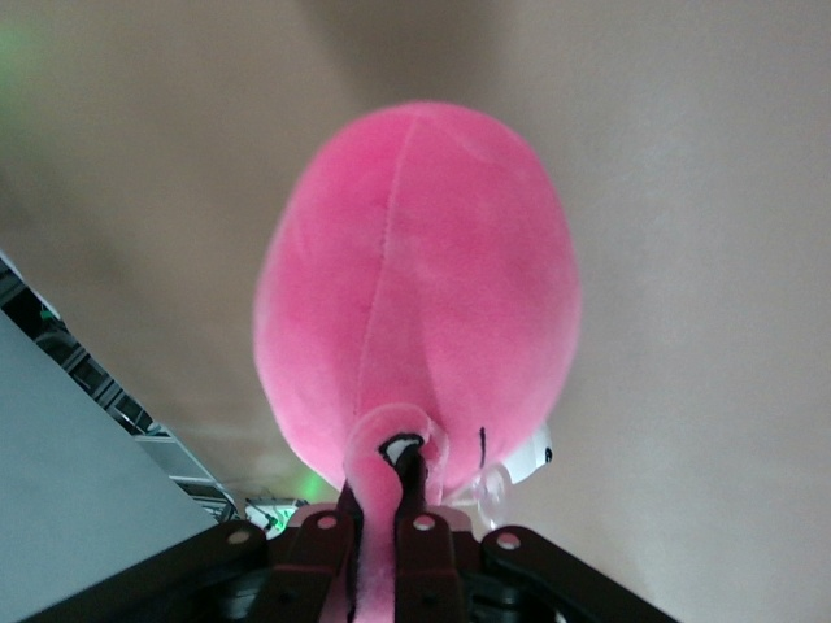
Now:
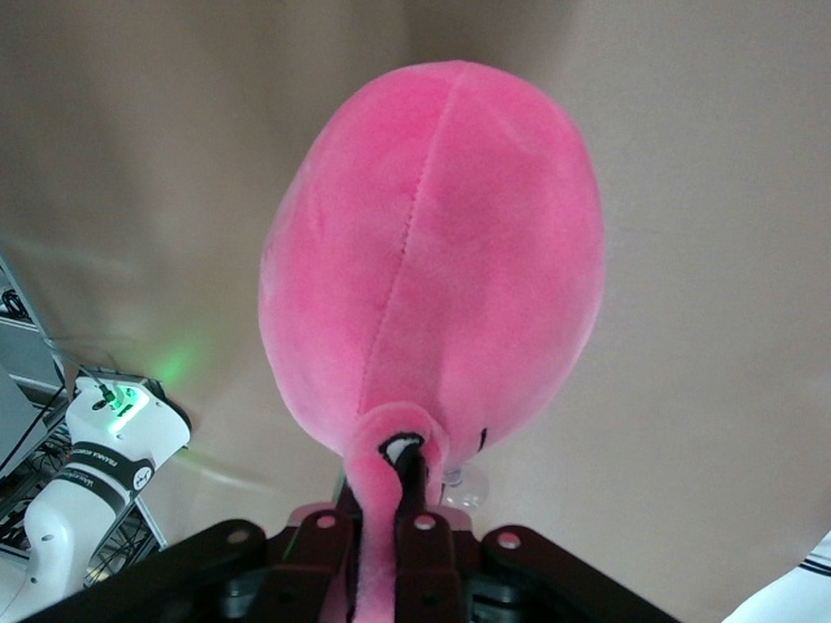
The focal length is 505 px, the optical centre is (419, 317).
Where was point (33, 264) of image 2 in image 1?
[198, 439]
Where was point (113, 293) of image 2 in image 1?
[259, 449]
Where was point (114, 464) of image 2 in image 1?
hidden
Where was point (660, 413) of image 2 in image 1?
[714, 470]
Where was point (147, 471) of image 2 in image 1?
hidden
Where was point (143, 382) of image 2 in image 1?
[294, 503]
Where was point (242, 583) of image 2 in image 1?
on the gripper
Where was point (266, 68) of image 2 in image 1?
hidden
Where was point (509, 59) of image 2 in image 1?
hidden
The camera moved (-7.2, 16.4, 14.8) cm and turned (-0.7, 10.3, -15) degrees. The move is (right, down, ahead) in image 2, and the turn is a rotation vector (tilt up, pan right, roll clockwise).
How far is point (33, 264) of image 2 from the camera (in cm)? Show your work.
Same point in image 1: (198, 439)
Lens distortion: small
Corrected for the turn = (198, 439) rotated by (0.7, -10.3, 15) degrees = (54, 365)
Parallax in y = 365 - 264 = 101 px
Pixels from centre = 365 - 317 = 48 px
Depth = (focal length × move down - pixels from centre × move ahead) / parallax = (505 × 16.4 - 48 × 14.8) / 101 = (8282 - 710.4) / 101 = 7571.6 / 101 = 75.0 cm
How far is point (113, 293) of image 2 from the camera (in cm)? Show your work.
Same point in image 1: (259, 449)
Lens distortion: small
Corrected for the turn = (259, 449) rotated by (0.7, -10.3, 15) degrees = (122, 391)
Parallax in y = 391 - 293 = 98 px
Pixels from centre = 391 - 317 = 74 px
Depth = (focal length × move down - pixels from centre × move ahead) / parallax = (505 × 16.4 - 74 × 14.8) / 98 = (8282 - 1095.2) / 98 = 7186.8 / 98 = 73.3 cm
